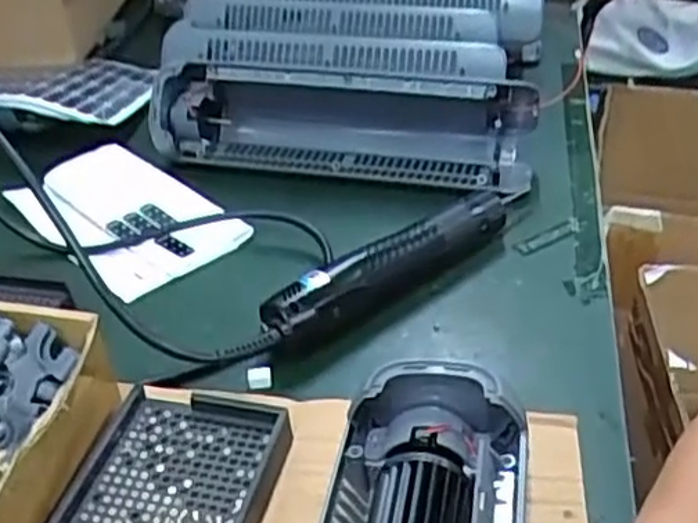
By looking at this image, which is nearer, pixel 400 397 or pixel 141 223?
pixel 400 397

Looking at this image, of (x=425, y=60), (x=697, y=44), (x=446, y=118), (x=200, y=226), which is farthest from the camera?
(x=697, y=44)

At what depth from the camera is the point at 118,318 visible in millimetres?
468

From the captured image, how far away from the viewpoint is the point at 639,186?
1351 mm

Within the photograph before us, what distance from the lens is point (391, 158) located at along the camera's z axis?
0.741 metres

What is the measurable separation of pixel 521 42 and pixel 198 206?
18.76 inches

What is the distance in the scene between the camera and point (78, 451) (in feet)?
1.414

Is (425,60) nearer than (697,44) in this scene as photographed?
Yes

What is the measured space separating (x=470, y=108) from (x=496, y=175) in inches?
2.37

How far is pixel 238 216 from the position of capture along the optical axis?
640 mm

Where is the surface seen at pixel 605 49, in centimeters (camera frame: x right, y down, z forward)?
(49.9, -41.3, 165.0)

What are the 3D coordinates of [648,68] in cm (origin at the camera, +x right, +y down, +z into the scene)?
(59.4, -38.3, 168.2)

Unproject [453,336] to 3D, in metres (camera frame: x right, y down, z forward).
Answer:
(0.066, 0.047, 0.535)

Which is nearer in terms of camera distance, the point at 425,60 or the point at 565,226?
the point at 565,226

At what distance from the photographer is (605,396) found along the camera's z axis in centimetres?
48.7

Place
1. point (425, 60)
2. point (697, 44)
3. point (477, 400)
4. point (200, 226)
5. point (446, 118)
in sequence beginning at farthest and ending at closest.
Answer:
1. point (697, 44)
2. point (425, 60)
3. point (446, 118)
4. point (200, 226)
5. point (477, 400)

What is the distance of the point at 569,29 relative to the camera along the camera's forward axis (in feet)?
3.558

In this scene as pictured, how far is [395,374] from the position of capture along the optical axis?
402mm

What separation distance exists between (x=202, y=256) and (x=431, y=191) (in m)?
0.194

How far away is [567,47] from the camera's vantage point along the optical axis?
3.360 ft

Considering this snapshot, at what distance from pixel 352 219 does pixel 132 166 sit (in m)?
0.193

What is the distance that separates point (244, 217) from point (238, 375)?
163 millimetres

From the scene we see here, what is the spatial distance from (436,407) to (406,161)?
0.368 metres
